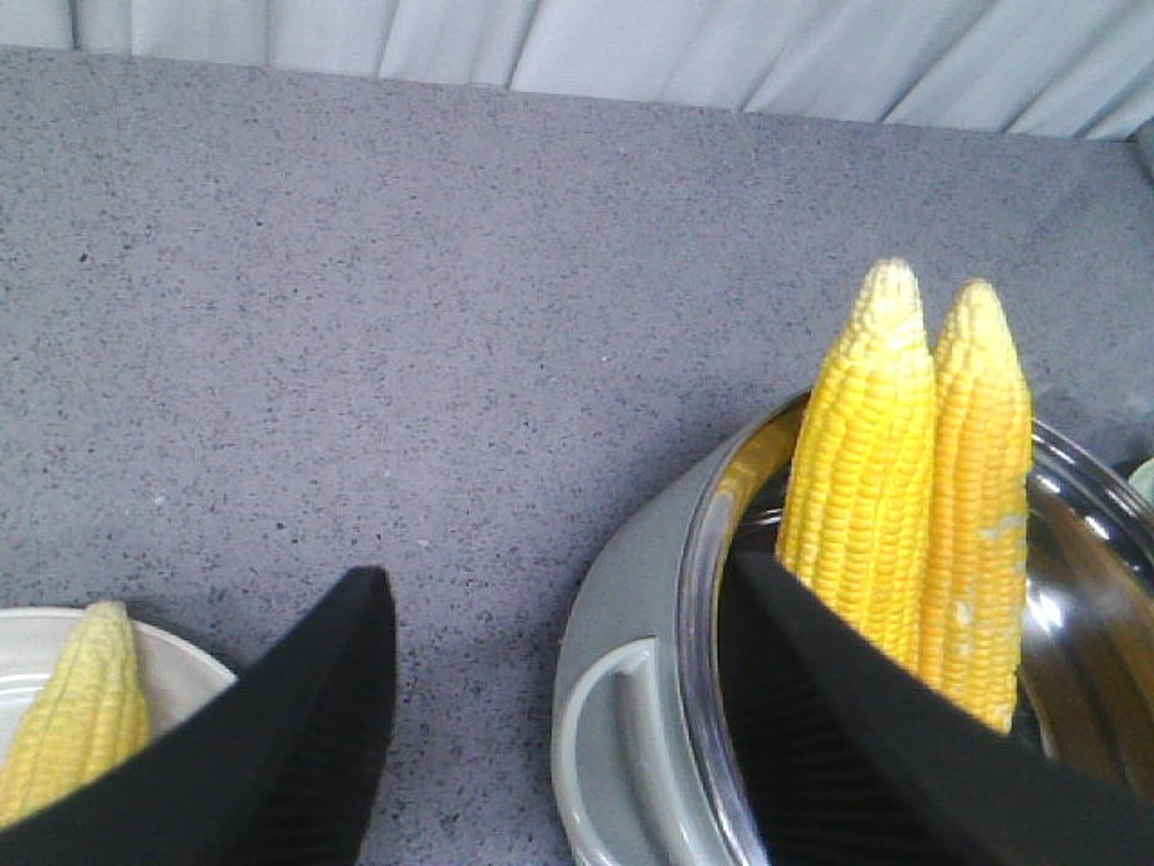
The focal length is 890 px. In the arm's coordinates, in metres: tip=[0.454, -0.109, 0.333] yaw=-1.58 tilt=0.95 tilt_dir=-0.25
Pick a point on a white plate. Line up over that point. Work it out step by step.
White plate: pixel (183, 675)
Spot straight below the gripper: (319, 817)
Error right in the image: about -0.055 m
Error up in the image: about 0.042 m
Image right, in the arm's axes = (cos(yaw), sin(yaw)) = (cos(-1.58), sin(-1.58)) = (-0.009, -1.000)
Image up, in the arm's axes = (-sin(yaw), cos(yaw)) = (1.000, -0.009)
Move = error right * image right + error up * image up = -0.055 * (-0.009, -1.000) + 0.042 * (1.000, -0.009) = (0.042, 0.055) m
Goal = tip + move = (0.454, -0.109) + (0.042, 0.055) = (0.496, -0.054) m
Length of the move = sqrt(0.042^2 + 0.055^2) = 0.069 m
Lined up before the move (within 0.02 m)? 0.069 >= 0.02, so no
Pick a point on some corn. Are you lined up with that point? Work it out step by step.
Corn: pixel (855, 518)
Spot straight below the gripper: (319, 817)
Error right in the image: about 0.147 m
Error up in the image: about 0.080 m
Image right, in the arm's axes = (cos(yaw), sin(yaw)) = (cos(-1.58), sin(-1.58)) = (-0.009, -1.000)
Image up, in the arm's axes = (-sin(yaw), cos(yaw)) = (1.000, -0.009)
Move = error right * image right + error up * image up = 0.147 * (-0.009, -1.000) + 0.080 * (1.000, -0.009) = (0.079, -0.148) m
Goal = tip + move = (0.454, -0.109) + (0.079, -0.148) = (0.533, -0.257) m
Length of the move = sqrt(0.079^2 + (-0.148)^2) = 0.168 m
Lined up (within 0.02 m)? 0.168 >= 0.02, so no
